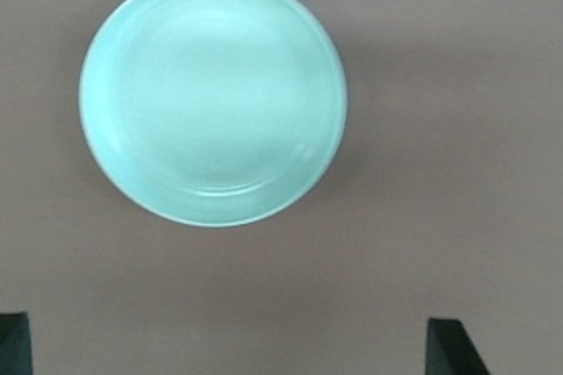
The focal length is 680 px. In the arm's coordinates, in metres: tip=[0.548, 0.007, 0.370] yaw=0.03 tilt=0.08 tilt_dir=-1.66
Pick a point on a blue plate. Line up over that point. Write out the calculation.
Blue plate: at (214, 92)
Spot straight below the gripper: (264, 71)
Error right in the image ≈ -0.039 m
Error up in the image ≈ -0.016 m
Image right, in the arm's axes = (cos(yaw), sin(yaw)) = (cos(0.03), sin(0.03)) = (1.000, 0.030)
Image up, in the arm's axes = (-sin(yaw), cos(yaw)) = (-0.030, 1.000)
Move = error right * image right + error up * image up = -0.039 * (1.000, 0.030) + (-0.016) * (-0.030, 1.000) = (-0.039, -0.017) m
New position = tip + move = (0.548, 0.007) + (-0.039, -0.017) = (0.509, -0.010) m
Length of the move = sqrt((-0.039)^2 + (-0.017)^2) = 0.043 m
Lined up already (within 0.02 m)? 0.043 >= 0.02, so no
